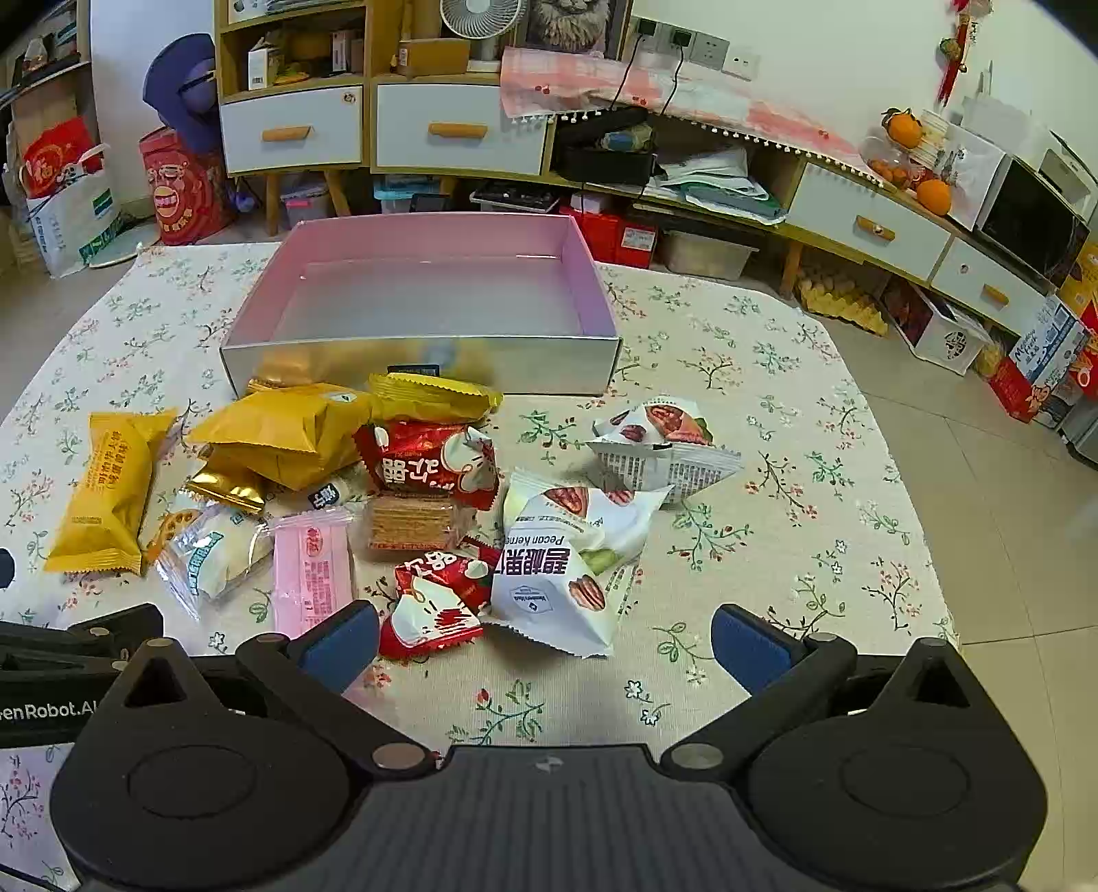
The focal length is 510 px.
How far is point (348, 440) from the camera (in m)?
0.234
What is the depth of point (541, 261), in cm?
43.2
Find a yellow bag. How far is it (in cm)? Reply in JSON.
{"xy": [291, 435], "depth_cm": 19.3}
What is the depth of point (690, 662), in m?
0.225
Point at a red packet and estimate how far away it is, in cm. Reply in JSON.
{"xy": [410, 456], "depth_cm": 22.7}
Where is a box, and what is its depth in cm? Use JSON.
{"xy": [497, 302], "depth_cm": 38.5}
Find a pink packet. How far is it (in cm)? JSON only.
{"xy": [310, 543], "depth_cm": 20.4}
